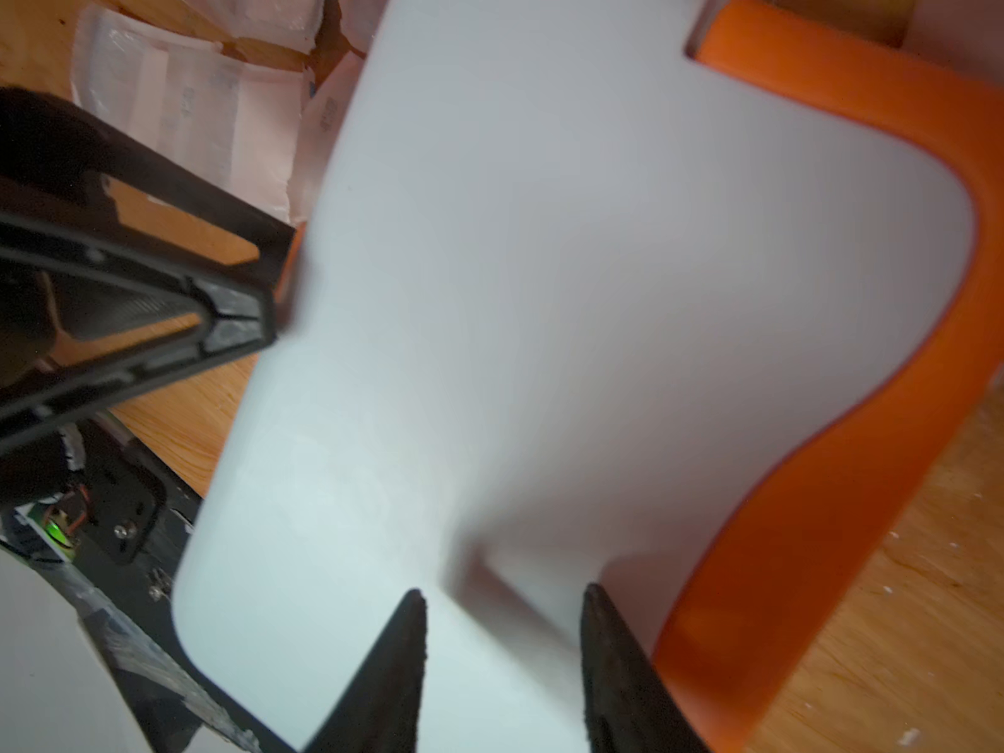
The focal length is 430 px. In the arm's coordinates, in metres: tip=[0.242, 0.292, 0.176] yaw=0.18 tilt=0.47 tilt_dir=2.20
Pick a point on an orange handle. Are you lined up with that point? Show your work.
Orange handle: pixel (897, 394)
Spot straight below the gripper: (515, 596)
Offset right in the image ≈ 0.075 m
Offset up in the image ≈ 0.047 m
Image right, in the arm's axes = (cos(yaw), sin(yaw)) = (cos(0.18), sin(0.18)) = (0.984, 0.179)
Image up, in the arm's axes = (-sin(yaw), cos(yaw)) = (-0.179, 0.984)
Move = offset right × image right + offset up × image up = 0.075 × (0.984, 0.179) + 0.047 × (-0.179, 0.984) = (0.065, 0.060) m
Goal = tip + move = (0.242, 0.292) + (0.065, 0.060) = (0.307, 0.352) m
Length of the move = √(0.065² + 0.060²) = 0.088 m
Lined up (within 0.02 m)? 0.088 ≥ 0.02, so no
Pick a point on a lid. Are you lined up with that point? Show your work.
Lid: pixel (570, 294)
Spot straight below the gripper: (515, 596)
Offset right in the image ≈ 0.012 m
Offset up in the image ≈ 0.066 m
Image right, in the arm's axes = (cos(yaw), sin(yaw)) = (cos(0.18), sin(0.18)) = (0.984, 0.179)
Image up, in the arm's axes = (-sin(yaw), cos(yaw)) = (-0.179, 0.984)
Move = offset right × image right + offset up × image up = 0.012 × (0.984, 0.179) + 0.066 × (-0.179, 0.984) = (0.000, 0.067) m
Goal = tip + move = (0.242, 0.292) + (0.000, 0.067) = (0.242, 0.359) m
Length of the move = √(0.000² + 0.067²) = 0.067 m
Lined up (within 0.02 m)? 0.067 ≥ 0.02, so no
